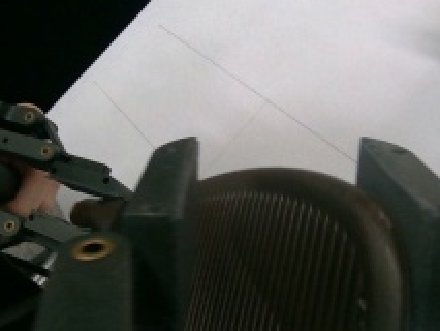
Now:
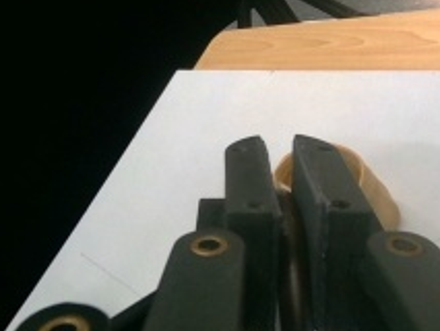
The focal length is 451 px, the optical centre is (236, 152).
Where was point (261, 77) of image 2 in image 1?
out of view
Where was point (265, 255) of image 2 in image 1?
on the gripper
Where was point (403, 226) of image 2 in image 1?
out of view
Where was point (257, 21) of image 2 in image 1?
out of view
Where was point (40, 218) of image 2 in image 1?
[96, 11]
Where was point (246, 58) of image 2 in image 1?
out of view
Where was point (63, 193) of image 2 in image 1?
out of view
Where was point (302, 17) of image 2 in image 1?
out of view
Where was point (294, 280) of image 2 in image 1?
on the gripper
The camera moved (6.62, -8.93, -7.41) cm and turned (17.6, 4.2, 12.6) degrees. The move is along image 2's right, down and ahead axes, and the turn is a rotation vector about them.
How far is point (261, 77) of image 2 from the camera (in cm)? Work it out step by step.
Match in image 1: out of view, so can't triangulate
Depth by eye ≈ 55.6 cm
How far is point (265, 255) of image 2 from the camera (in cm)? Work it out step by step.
Match in image 1: it moves with the camera, so can't triangulate
Depth by eye ≈ 8.0 cm
